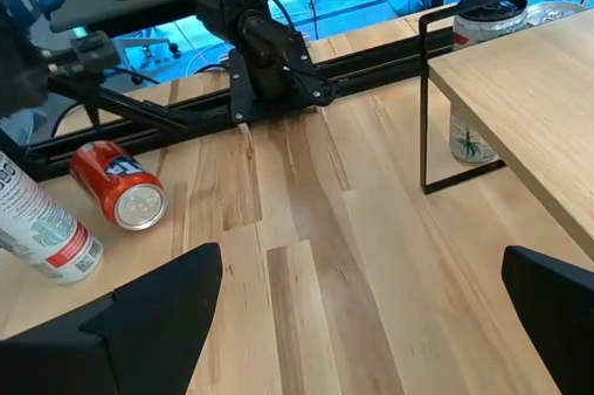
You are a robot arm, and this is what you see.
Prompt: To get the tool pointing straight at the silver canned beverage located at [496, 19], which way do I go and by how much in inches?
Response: Right: 4.5 inches, up: 3.2 inches

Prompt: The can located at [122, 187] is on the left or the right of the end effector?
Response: Left

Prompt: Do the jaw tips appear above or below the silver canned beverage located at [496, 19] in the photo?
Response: Below

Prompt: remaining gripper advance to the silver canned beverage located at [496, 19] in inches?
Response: 9.0 inches

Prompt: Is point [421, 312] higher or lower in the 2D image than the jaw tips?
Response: Lower

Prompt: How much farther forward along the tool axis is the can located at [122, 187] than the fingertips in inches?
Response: 10.4 inches

